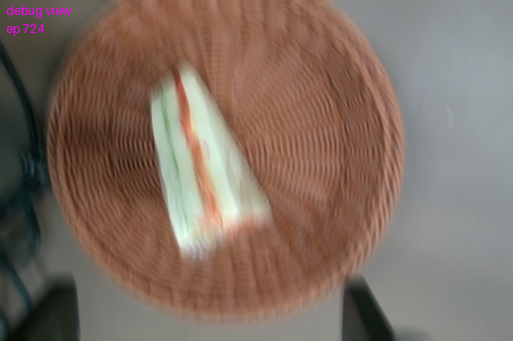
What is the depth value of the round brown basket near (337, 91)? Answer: 38.7 cm
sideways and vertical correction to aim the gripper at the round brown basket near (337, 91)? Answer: 9.1 cm to the right / 5.9 cm up
